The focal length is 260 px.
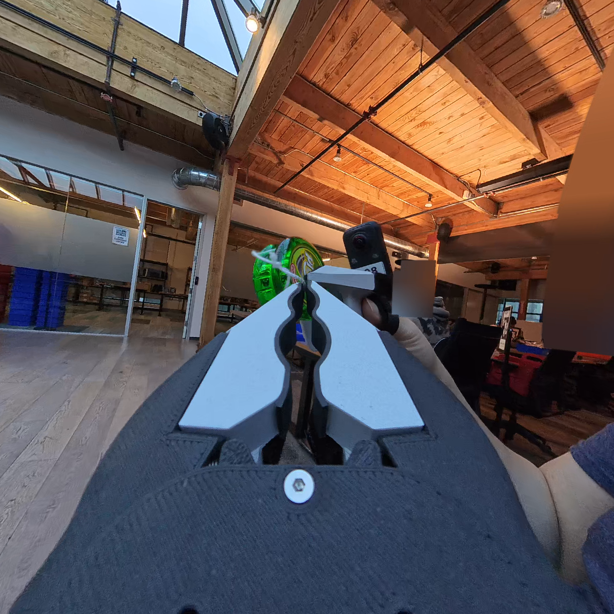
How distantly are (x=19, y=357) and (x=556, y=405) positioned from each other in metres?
4.998

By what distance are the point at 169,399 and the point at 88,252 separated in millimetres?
5334

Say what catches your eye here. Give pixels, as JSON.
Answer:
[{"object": "white string", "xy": [279, 265]}]

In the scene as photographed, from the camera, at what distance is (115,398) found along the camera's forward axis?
6.638 feet

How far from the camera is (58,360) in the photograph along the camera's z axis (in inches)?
106.12

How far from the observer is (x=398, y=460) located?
0.190ft

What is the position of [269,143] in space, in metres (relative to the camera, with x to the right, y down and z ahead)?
(-0.578, -2.522, 3.965)

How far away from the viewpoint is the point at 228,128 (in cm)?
353.1

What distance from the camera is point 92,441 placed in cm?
145.9

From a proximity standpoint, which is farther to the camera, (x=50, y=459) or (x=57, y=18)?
(x=57, y=18)

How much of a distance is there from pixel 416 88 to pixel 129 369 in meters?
4.329

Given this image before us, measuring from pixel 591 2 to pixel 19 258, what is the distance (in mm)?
6679

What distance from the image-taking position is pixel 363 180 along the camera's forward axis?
485.7 cm

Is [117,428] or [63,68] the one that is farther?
[63,68]

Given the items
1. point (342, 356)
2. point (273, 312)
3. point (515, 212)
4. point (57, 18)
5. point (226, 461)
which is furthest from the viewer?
point (515, 212)

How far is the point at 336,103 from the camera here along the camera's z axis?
10.154 ft

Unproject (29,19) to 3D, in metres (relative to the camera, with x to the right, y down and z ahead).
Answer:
(-2.855, -2.964, 2.651)

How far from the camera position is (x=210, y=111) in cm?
351.4
